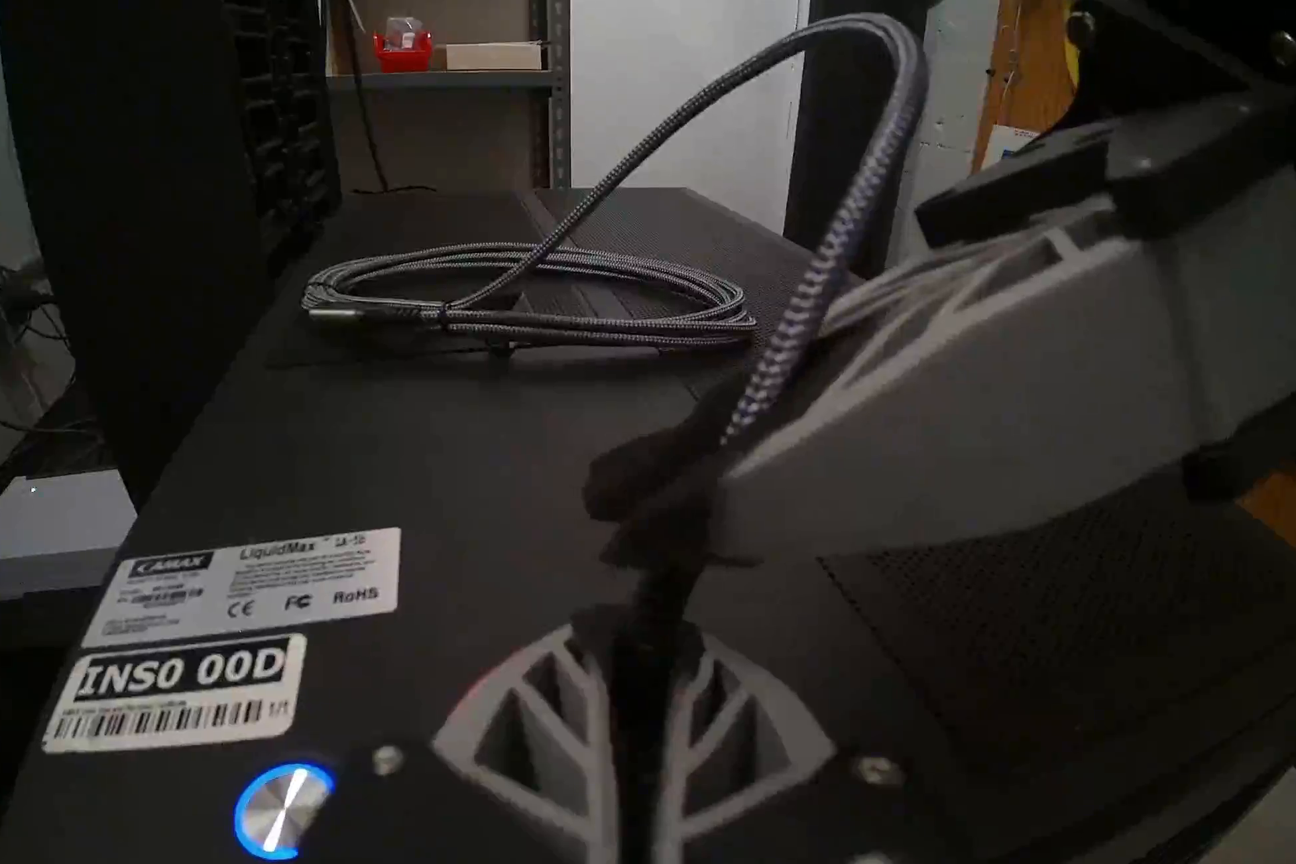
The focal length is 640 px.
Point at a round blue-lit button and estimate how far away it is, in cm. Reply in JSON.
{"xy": [281, 801], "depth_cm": 9.8}
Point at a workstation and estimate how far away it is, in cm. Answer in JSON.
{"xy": [434, 646], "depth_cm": 12.9}
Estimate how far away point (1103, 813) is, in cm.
9.9
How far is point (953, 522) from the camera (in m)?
0.068
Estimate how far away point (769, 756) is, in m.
0.081
